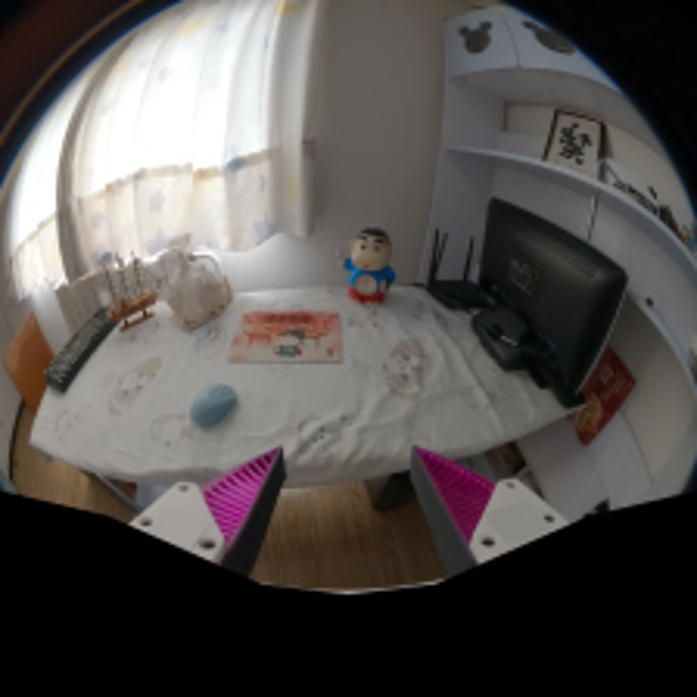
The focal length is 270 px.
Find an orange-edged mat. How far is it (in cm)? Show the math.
Pixel: (287, 334)
Edge pixels: (234, 337), (340, 337)
Apparent size = 340 − 234 = 106 px
True size ≈ 26.1 cm
Depth = focal length × true size ÷ apparent size = 270 × 26.1 ÷ 106 = 66.5 cm
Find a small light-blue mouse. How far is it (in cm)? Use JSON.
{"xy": [213, 406], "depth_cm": 42.9}
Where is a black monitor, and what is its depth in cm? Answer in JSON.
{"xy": [555, 287], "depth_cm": 46.5}
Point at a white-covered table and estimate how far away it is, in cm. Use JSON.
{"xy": [343, 399], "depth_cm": 51.4}
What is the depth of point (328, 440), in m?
0.441
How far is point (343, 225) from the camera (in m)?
0.931
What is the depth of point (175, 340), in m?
0.590
